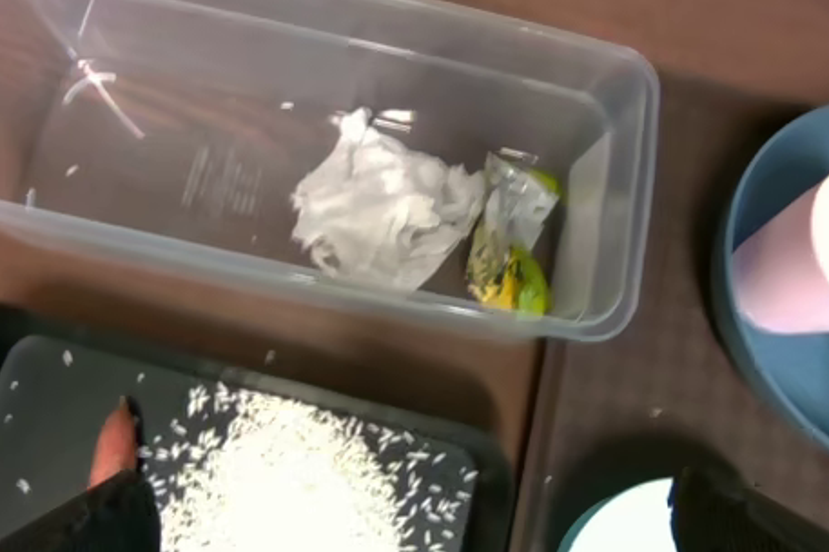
As viewed by the camera, the gripper fingers sit, relative to the carrot, on the right.
In the photo, the crumpled wrapper appears, relative to the carrot, more to the right.
Sliding the crumpled wrapper over to the carrot would move it in the image in this vertical direction: down.
